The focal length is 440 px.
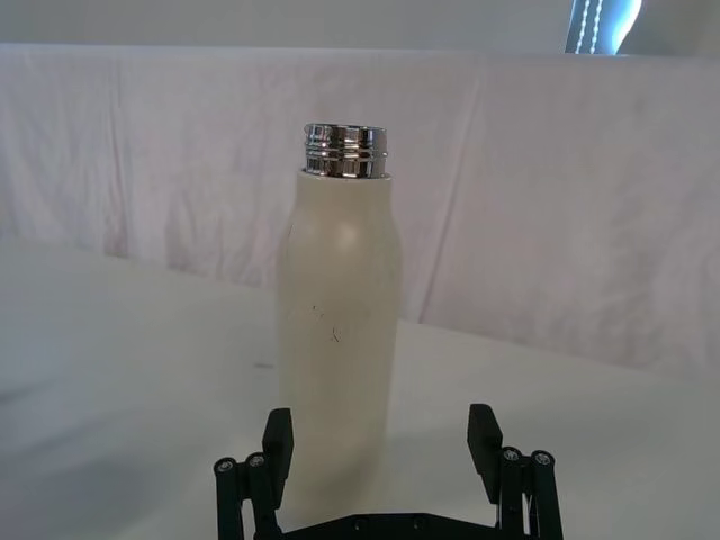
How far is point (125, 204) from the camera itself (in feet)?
2.361

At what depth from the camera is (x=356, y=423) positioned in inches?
9.07

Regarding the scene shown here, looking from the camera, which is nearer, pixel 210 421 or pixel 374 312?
pixel 374 312

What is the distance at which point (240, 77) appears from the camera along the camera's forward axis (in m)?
0.583

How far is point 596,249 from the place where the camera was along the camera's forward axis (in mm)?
492

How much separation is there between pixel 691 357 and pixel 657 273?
10.7cm

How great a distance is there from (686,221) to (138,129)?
72.7 centimetres

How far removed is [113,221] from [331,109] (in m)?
0.442

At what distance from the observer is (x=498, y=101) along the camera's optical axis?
0.479 m

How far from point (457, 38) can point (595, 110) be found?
0.269 m

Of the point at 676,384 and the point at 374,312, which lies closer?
the point at 374,312

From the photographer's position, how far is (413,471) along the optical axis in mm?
308

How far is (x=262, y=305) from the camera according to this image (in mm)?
558

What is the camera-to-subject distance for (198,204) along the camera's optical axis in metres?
0.670

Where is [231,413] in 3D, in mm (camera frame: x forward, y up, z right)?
(354, -109, -106)

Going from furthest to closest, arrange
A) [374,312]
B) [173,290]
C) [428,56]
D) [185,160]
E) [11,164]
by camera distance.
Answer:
[11,164] > [185,160] > [173,290] > [428,56] > [374,312]

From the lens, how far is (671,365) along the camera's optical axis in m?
0.505

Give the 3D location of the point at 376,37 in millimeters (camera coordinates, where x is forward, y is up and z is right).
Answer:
(663, 361, 19)

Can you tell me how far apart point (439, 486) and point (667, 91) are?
42.5 cm

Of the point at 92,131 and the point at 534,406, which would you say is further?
the point at 92,131

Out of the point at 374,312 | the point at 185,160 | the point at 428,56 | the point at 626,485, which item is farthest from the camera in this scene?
the point at 185,160

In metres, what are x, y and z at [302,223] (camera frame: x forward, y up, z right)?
(0.205, 0.025, -0.029)

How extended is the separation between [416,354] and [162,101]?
51.3 centimetres
